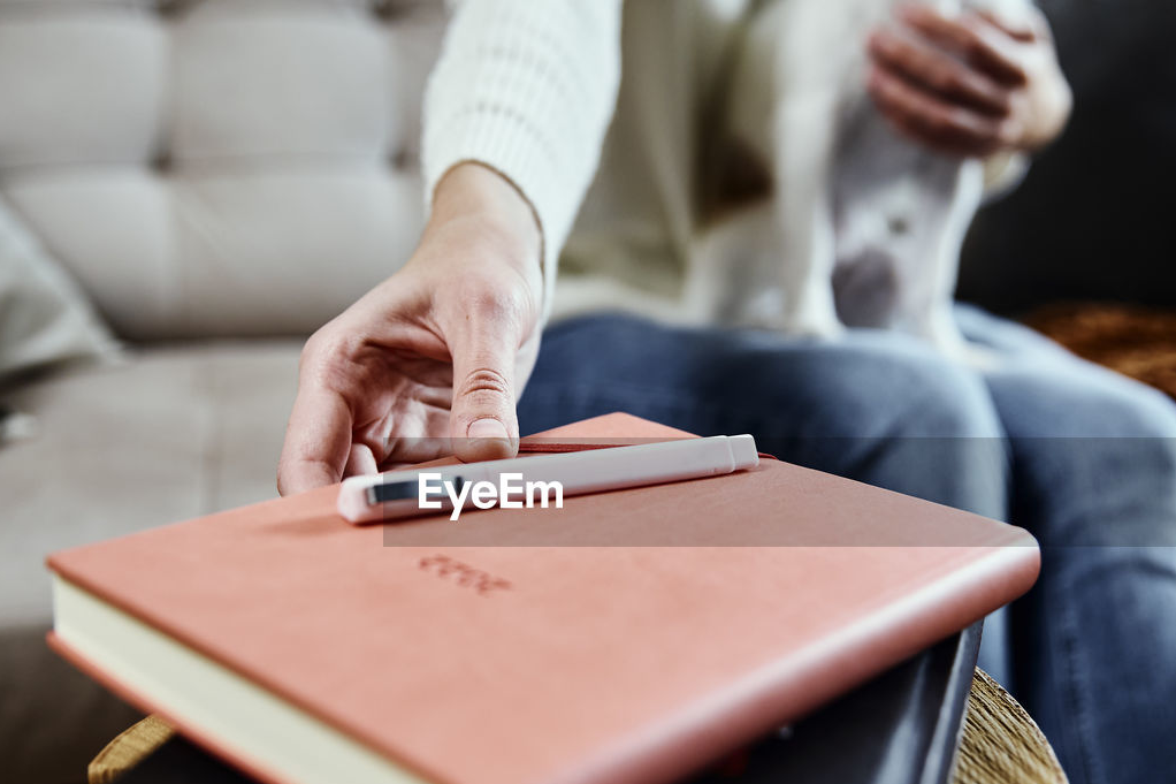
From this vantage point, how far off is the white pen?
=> The distance between the lens and the white pen is 35.4 centimeters.
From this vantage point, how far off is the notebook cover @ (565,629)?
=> The distance between the lens and the notebook cover @ (565,629) is 27.8 centimeters.
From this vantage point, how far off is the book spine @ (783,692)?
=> The distance between the lens and the book spine @ (783,692) is 27.3 centimeters.
